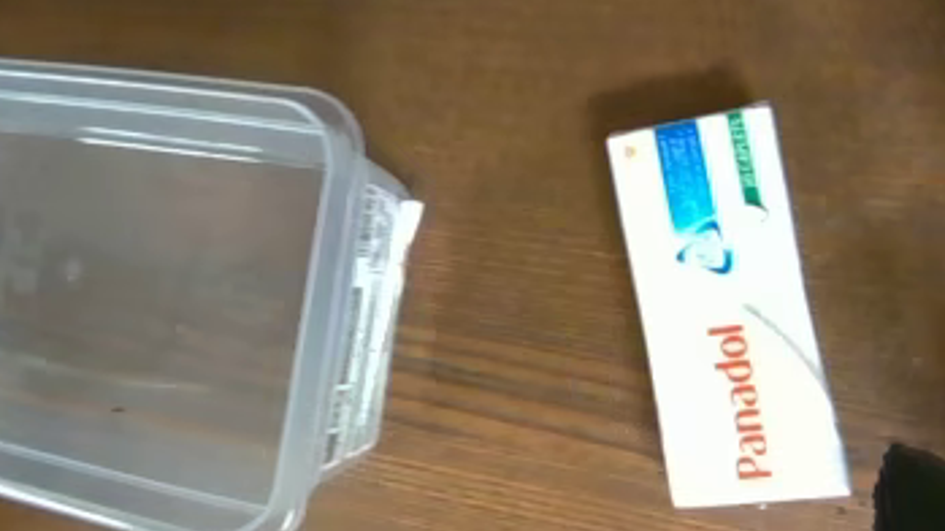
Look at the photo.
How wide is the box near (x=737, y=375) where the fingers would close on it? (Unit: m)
about 0.049 m
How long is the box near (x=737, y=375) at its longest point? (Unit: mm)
about 120 mm
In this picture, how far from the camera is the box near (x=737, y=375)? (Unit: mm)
about 271 mm
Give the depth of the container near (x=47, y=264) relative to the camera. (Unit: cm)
about 39.2 cm
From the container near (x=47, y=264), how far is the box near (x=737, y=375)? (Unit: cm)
about 28.8 cm
